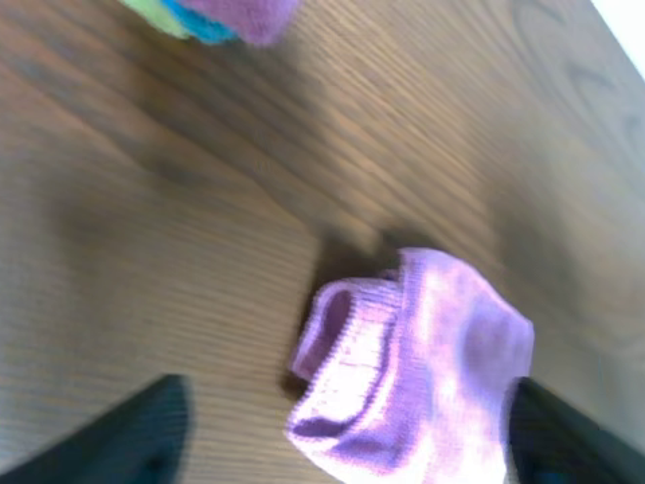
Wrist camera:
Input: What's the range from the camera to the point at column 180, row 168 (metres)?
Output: around 0.190 metres
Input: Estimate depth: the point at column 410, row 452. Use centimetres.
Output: around 18.8 centimetres
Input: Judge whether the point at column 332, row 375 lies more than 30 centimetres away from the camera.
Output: no
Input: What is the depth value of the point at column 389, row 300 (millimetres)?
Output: around 195 millimetres
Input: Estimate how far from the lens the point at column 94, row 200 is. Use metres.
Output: around 0.171 metres
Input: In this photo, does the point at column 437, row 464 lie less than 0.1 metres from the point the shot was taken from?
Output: no
